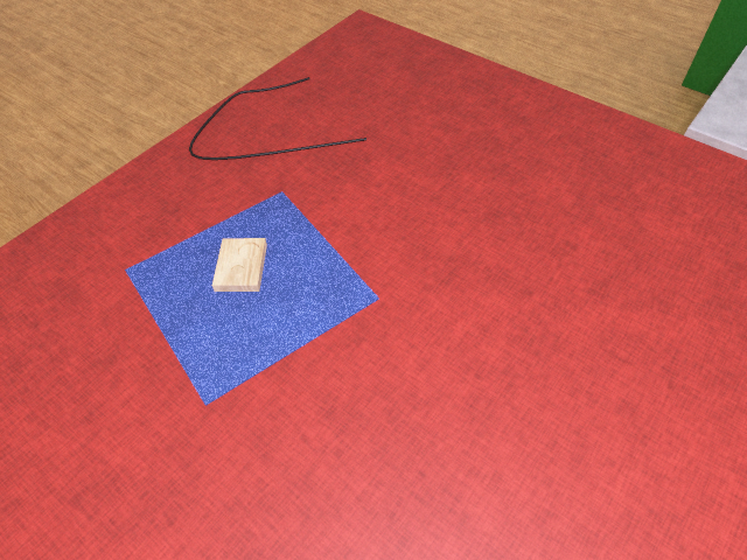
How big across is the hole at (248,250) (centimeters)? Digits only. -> 3
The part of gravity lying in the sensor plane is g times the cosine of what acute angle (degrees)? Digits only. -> 53
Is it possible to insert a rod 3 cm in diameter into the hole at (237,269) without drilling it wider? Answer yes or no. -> No
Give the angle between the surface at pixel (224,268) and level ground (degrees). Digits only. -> 1
